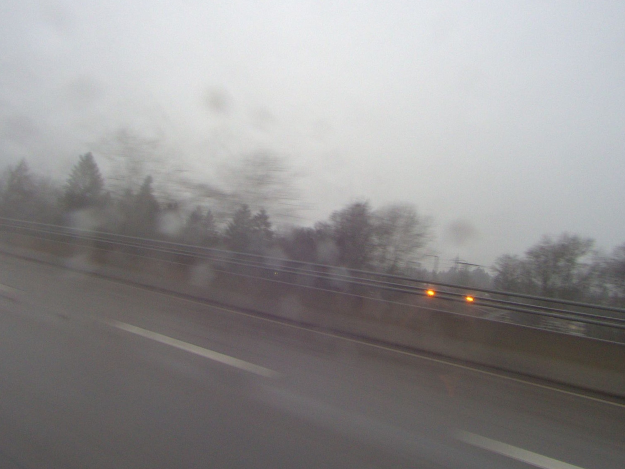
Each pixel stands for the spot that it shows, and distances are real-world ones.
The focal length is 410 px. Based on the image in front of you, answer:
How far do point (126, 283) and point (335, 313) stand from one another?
656 centimetres

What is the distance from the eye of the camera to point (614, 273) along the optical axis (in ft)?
223

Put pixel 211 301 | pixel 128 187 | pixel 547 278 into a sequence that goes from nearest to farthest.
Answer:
pixel 211 301, pixel 128 187, pixel 547 278

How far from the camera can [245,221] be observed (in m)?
19.9

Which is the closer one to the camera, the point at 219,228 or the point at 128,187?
the point at 219,228

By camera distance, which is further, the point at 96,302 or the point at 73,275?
the point at 73,275

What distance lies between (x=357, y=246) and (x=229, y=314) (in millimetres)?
41272

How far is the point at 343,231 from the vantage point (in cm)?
5233

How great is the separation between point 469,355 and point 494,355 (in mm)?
395

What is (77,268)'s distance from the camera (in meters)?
13.1

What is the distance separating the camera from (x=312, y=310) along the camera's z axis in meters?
9.24

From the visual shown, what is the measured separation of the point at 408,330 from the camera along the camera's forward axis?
26.8 feet

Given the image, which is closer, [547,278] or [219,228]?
[219,228]

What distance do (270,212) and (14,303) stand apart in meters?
13.4

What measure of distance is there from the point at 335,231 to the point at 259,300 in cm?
5183

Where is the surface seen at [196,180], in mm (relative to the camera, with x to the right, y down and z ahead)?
(-7140, -3215, 24933)

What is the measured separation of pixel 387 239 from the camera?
49.2 meters

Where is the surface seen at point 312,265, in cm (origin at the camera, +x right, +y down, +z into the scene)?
(-2, 70, 960)

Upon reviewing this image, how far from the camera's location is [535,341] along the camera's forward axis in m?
7.28

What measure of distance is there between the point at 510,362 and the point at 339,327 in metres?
3.22

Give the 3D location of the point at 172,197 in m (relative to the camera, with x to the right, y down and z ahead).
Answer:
(-7.86, -1.97, 22.66)

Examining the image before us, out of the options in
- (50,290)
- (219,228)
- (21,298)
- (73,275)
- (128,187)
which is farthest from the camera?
(128,187)

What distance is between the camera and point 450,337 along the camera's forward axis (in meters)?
7.85
